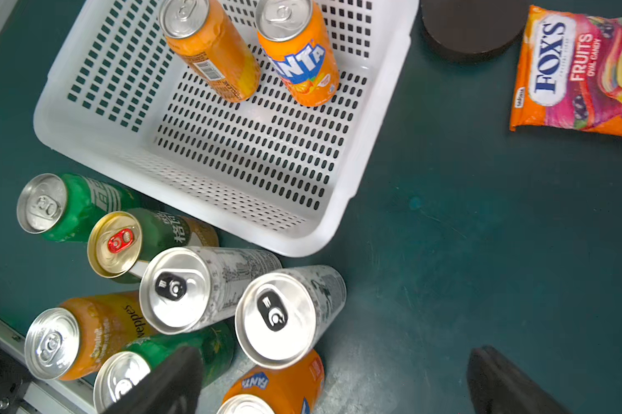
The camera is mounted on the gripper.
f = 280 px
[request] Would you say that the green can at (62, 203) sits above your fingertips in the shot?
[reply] yes
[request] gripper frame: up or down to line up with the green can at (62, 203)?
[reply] down
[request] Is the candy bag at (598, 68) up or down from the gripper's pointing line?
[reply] up
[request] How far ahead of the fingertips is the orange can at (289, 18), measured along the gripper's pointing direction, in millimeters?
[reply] 233 mm
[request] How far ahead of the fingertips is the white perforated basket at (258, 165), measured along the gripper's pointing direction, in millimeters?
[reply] 283 mm
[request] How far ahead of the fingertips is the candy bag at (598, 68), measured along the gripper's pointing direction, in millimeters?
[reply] 256 mm
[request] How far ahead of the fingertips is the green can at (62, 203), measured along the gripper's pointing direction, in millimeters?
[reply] 173 mm
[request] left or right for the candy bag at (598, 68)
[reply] right
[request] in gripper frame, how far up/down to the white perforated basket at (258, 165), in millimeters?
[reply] down: 29 mm
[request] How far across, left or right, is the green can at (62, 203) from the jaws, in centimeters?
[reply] left: 25.5 cm
